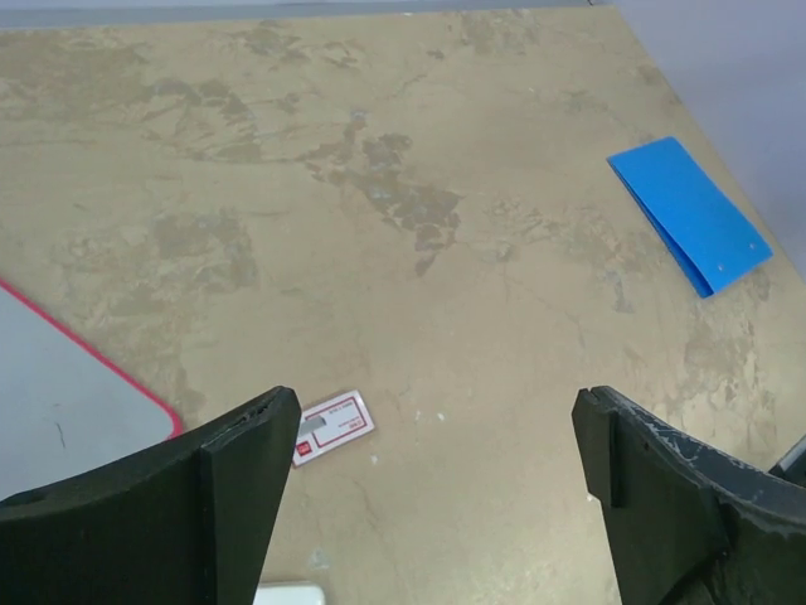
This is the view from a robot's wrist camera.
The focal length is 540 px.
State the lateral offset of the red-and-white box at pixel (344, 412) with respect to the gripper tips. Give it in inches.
3.9 in left.

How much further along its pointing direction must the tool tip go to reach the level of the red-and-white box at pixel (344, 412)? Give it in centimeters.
15.7 cm.

